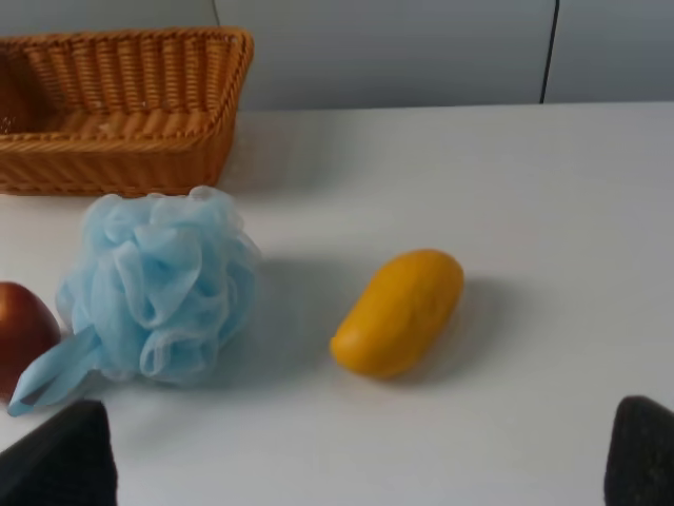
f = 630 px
Question: How far do the arm's fingertips sit from the puff in centimeters?
Answer: ~31.3 cm.

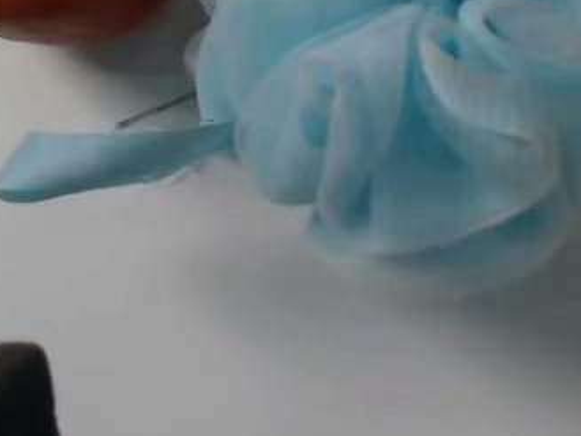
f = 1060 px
Question: How far do the arm's fingertips sit from the pouf seen at column 449, row 22 in centimeters?
Answer: ~12.7 cm.

